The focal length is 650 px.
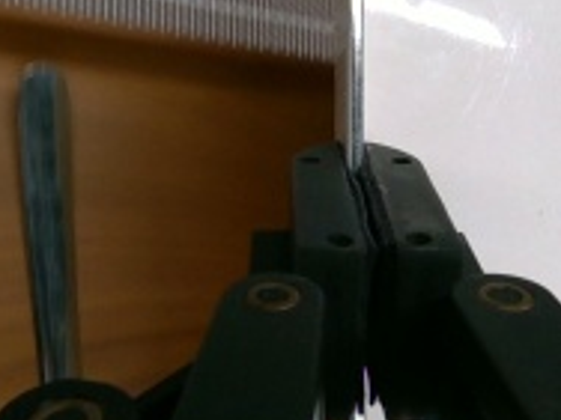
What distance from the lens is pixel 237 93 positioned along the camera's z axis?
6.14 inches

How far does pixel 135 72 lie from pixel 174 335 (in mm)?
58

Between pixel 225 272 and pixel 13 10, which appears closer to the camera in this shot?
pixel 13 10

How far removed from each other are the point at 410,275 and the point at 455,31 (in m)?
0.089

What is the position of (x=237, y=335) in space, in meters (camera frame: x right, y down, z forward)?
(-0.004, 0.013, 0.067)

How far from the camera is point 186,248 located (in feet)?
0.477

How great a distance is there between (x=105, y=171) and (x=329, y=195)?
0.064m

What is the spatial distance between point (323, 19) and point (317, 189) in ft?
0.318

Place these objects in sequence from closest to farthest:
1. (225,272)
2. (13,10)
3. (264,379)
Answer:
(264,379), (13,10), (225,272)

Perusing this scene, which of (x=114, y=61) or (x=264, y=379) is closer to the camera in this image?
(x=264, y=379)

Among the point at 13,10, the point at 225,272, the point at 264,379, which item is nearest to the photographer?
the point at 264,379

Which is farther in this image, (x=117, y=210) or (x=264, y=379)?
(x=117, y=210)

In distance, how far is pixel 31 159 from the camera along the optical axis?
0.427 ft

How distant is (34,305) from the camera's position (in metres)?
0.130

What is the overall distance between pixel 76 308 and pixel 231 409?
84 mm

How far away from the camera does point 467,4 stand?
151mm

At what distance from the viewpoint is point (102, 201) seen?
137 mm

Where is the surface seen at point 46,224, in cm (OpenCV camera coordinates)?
(-4.6, 0.3, 13.0)

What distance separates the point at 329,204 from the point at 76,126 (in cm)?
7.0

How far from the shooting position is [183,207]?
0.146 meters

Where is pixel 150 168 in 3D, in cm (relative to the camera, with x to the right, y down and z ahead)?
(-2.8, -0.9, 14.3)

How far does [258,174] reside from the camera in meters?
0.157

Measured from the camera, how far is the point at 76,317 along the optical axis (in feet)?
0.433
